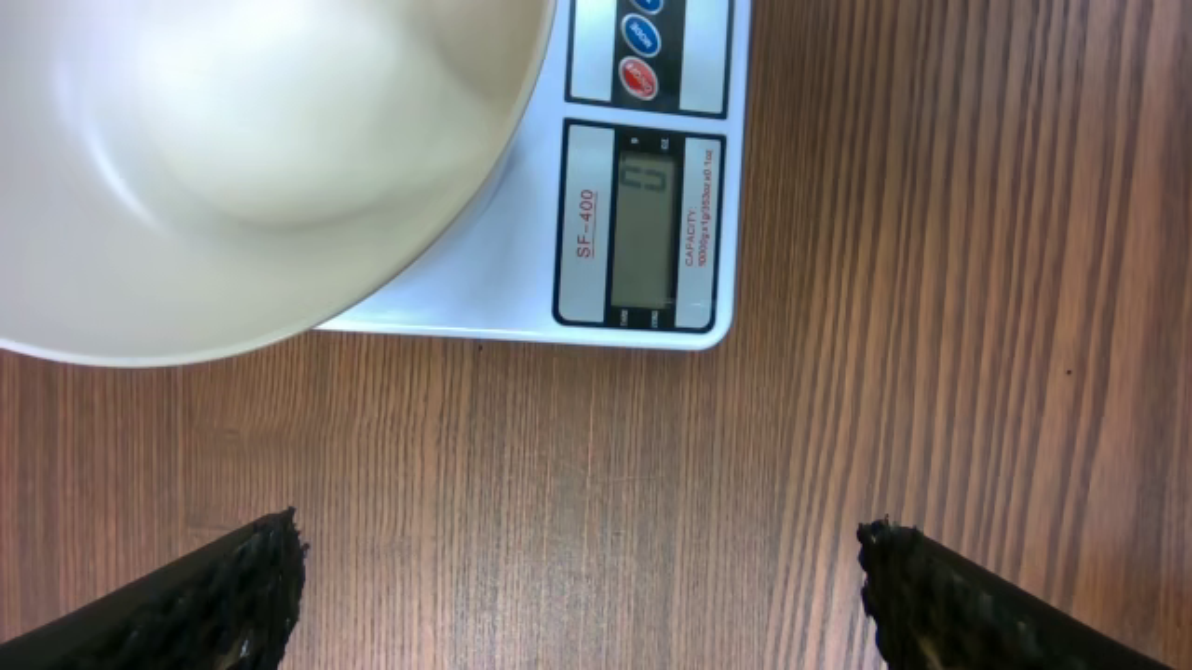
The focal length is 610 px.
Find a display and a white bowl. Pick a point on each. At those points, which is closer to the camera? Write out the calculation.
Display: at (643, 244), depth ≈ 20.3 cm
White bowl: at (254, 142), depth ≈ 17.8 cm
Compare the depths: 17.8 < 20.3
Answer: white bowl
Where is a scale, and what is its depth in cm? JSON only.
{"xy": [585, 254], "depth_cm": 20.1}
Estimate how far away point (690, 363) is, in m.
0.22
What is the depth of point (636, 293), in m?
0.20
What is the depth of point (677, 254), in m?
0.20
